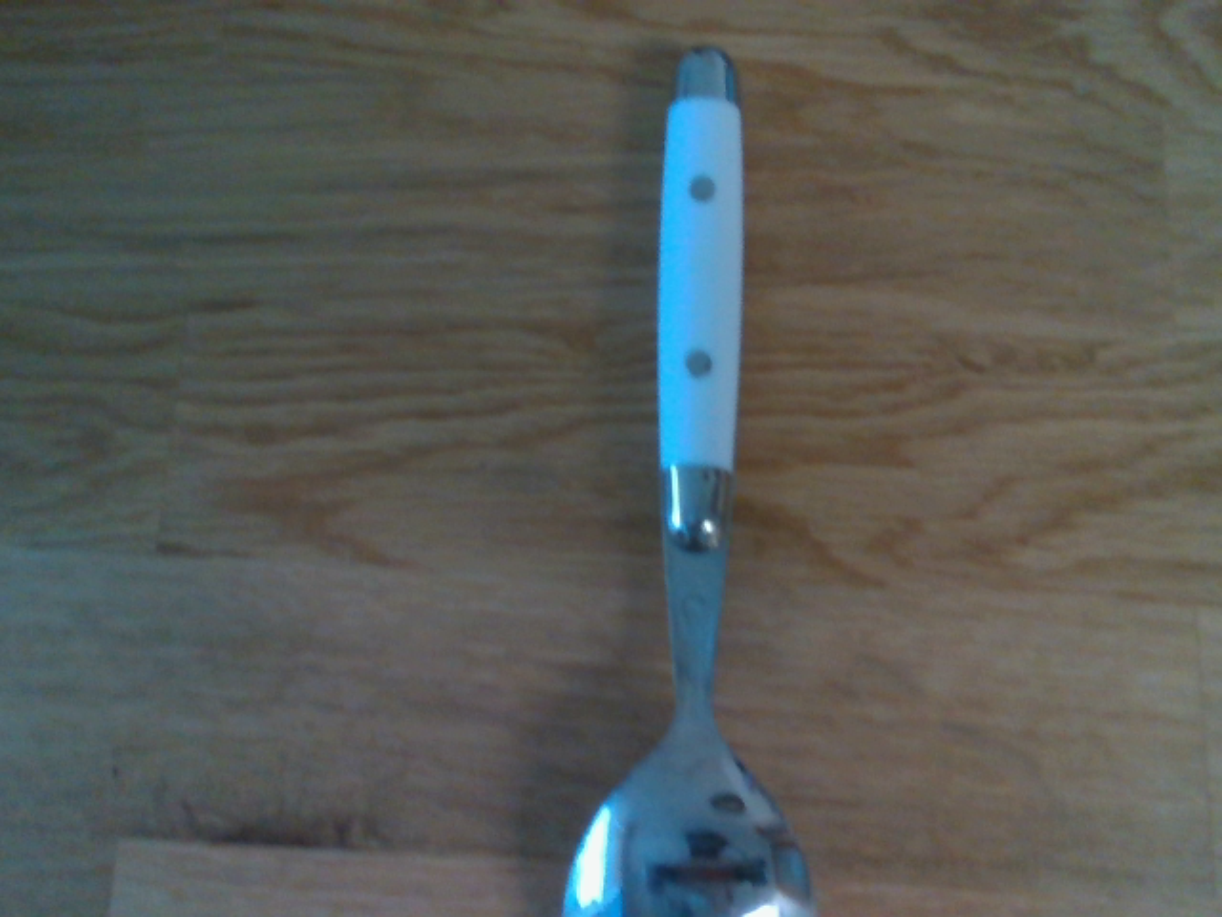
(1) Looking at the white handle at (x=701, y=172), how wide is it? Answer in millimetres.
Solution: About 15 millimetres, judging by the image.
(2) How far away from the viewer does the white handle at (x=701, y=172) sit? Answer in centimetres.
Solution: Roughly 22.0 centimetres.
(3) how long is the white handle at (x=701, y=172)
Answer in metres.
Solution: I'd put the white handle at (x=701, y=172) at 0.073 metres.
